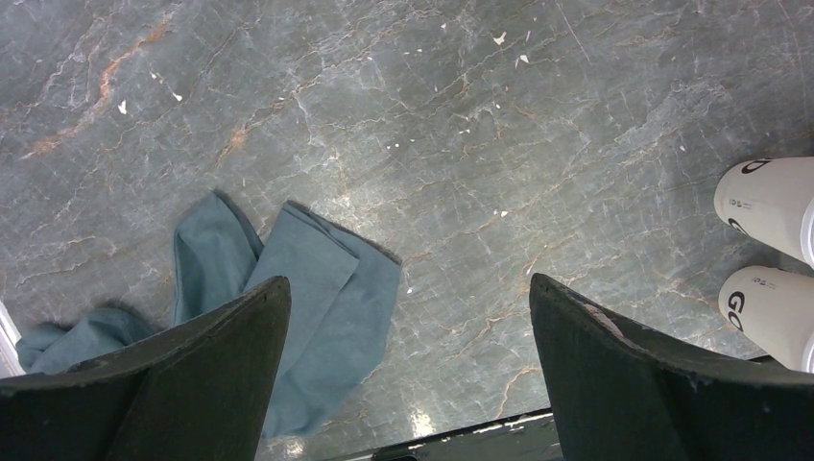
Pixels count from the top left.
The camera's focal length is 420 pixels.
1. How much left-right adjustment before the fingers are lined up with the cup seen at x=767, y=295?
Right: 29.3cm.
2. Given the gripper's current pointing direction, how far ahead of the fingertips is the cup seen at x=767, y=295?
Approximately 9.2cm.
